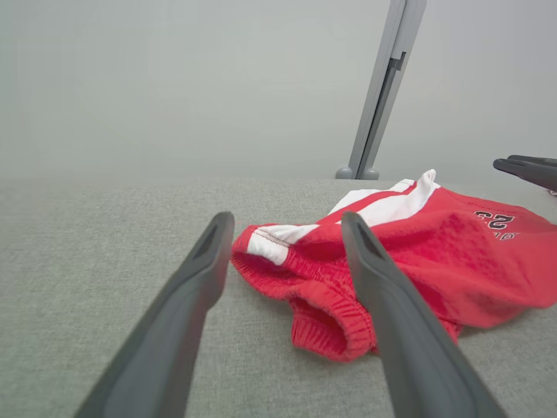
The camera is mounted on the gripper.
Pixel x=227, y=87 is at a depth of 559 mm.
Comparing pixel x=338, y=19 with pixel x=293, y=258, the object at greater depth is pixel x=338, y=19.
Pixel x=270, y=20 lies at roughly 496 mm from the camera.
